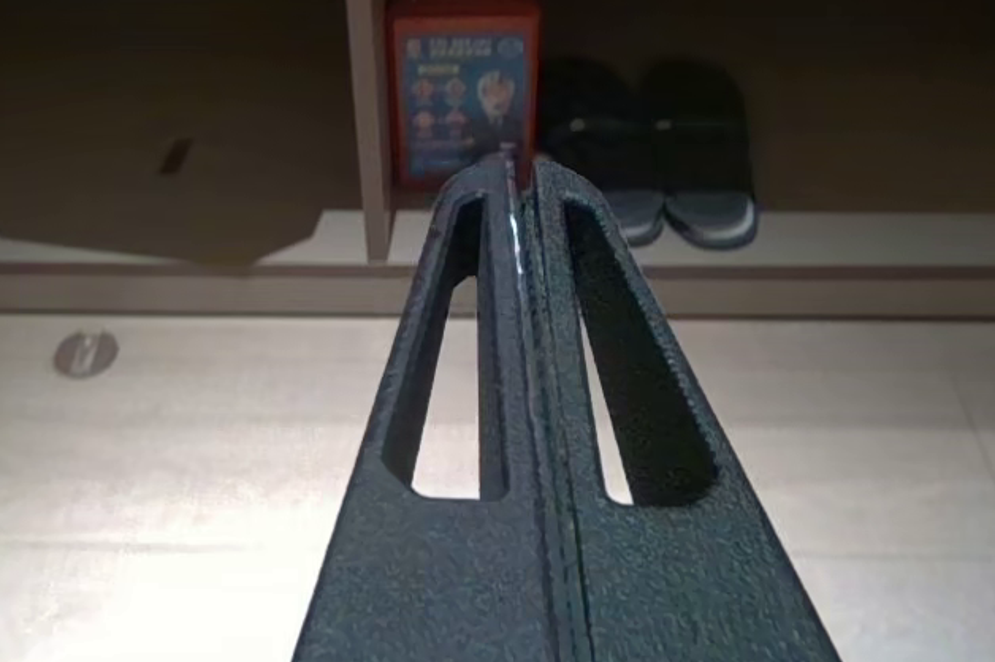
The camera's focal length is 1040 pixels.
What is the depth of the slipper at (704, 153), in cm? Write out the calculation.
Physical size ≈ 9.6 cm
Edge pixels: (656, 161), (748, 147)
Size in pixels = √((748 - 656)² + (161 - 147)²) = 93 px
Distance from the camera = focal length · physical size / size in pixels = 1040 · 9.6 / 93 = 107.4 cm
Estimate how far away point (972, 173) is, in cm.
102.7
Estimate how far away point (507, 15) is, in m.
0.907
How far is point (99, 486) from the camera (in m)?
0.870
